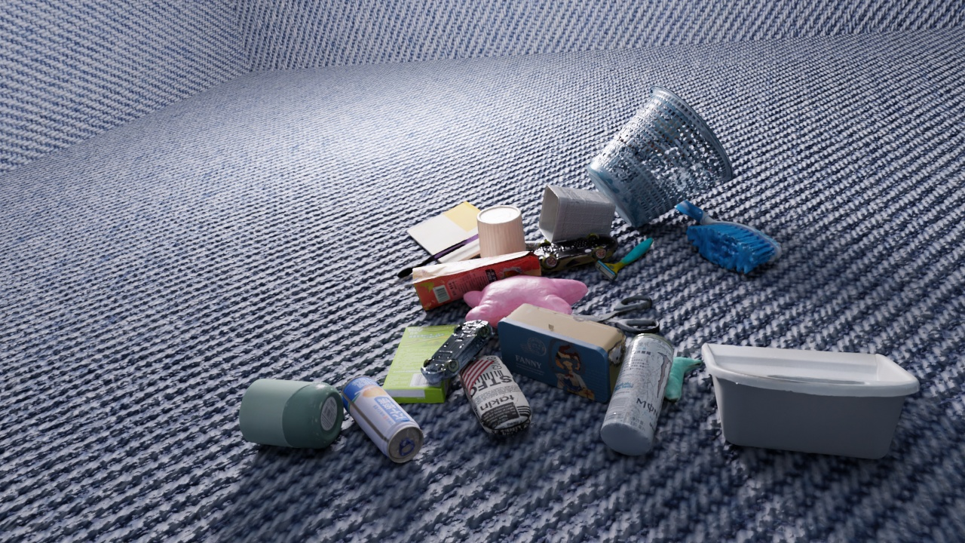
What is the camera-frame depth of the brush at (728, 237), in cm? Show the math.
Edges: (675, 207), (780, 250)
True span across the line of sight ≈ 20.2 cm
Span in pixels = √((780 - 675)² + (250 - 207)²) = 113 px
Focal length ≈ 690 px
Distance from the camera = focal length · true span / span in pixels = 690 · 20.2 / 113 = 123.3 cm
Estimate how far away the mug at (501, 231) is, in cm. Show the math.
Edges: (500, 205), (500, 255)
True span across the line of sight ≈ 8.9 cm
Span in pixels = 255 - 205 = 50 px
Distance from the camera = focal length · true span / span in pixels = 690 · 8.9 / 50 = 122.8 cm
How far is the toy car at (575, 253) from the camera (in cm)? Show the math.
Edges: (537, 257), (617, 244)
True span across the line of sight ≈ 14.2 cm
Span in pixels = √((617 - 537)² + (257 - 244)²) = 81 px
Distance from the camera = focal length · true span / span in pixels = 690 · 14.2 / 81 = 121.0 cm
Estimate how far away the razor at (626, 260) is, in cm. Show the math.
Edges: (595, 266), (653, 239)
True span across the line of sight ≈ 10.9 cm
Span in pixels = √((653 - 595)² + (266 - 239)²) = 64 px
Distance from the camera = focal length · true span / span in pixels = 690 · 10.9 / 64 = 117.5 cm
